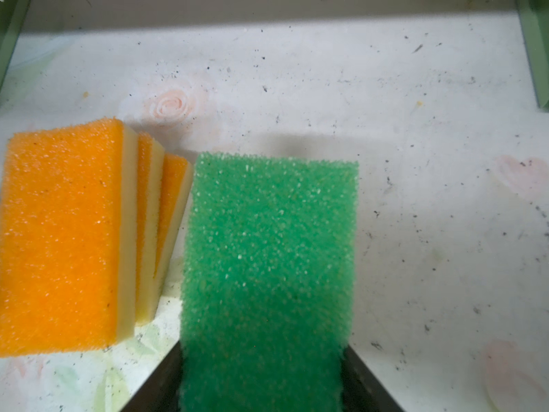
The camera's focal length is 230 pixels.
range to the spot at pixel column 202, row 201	95 mm
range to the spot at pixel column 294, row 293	82 mm
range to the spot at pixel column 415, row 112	198 mm
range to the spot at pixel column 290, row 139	196 mm
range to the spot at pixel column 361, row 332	158 mm
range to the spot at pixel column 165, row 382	65 mm
